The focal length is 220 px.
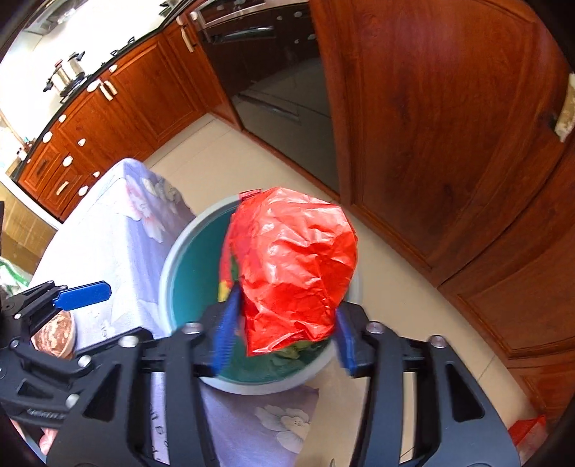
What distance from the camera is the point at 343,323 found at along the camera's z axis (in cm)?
8.4

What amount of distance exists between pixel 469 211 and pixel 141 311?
445 mm

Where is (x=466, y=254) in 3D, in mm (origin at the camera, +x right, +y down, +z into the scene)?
(330, 41, 299)

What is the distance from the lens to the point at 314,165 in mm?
628

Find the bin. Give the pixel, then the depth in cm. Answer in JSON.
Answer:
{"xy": [169, 273], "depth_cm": 25.1}

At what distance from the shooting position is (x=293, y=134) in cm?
59.1

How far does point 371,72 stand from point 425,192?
0.213m

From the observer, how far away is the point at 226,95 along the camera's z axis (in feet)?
2.520

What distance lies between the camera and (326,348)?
17.0 centimetres

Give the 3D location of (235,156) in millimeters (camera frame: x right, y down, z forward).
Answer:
(-234, -362, 1001)

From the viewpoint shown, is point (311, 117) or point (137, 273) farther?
point (311, 117)

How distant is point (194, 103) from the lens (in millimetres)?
1116

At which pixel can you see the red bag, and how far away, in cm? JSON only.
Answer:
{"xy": [293, 266], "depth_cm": 9.8}

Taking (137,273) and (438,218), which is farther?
(438,218)

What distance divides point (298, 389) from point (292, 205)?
447 millimetres

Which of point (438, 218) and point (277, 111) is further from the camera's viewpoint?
point (277, 111)

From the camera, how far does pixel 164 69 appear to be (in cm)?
85.2

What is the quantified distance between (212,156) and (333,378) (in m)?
1.096

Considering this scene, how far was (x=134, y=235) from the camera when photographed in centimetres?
25.8
